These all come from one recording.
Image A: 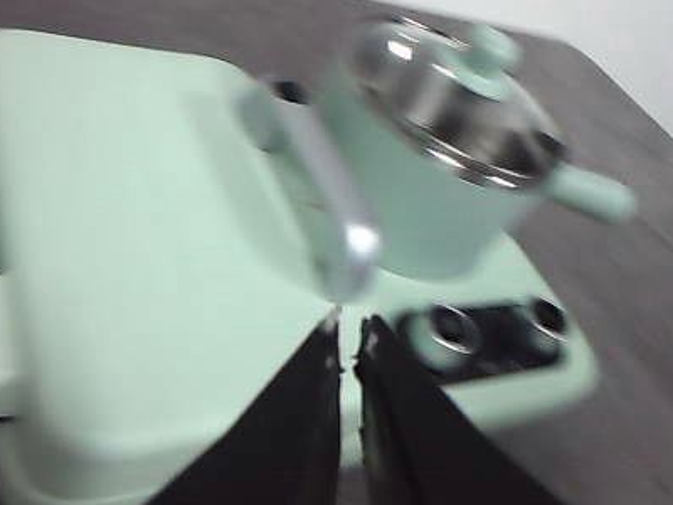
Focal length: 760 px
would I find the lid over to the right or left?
right
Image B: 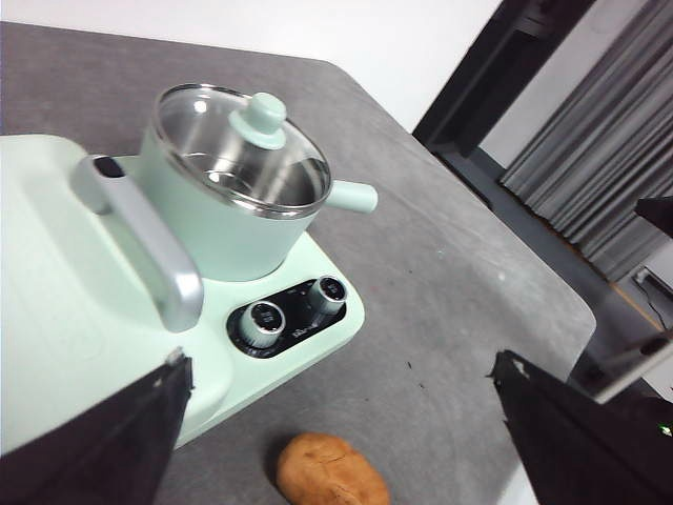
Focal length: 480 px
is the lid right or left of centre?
left
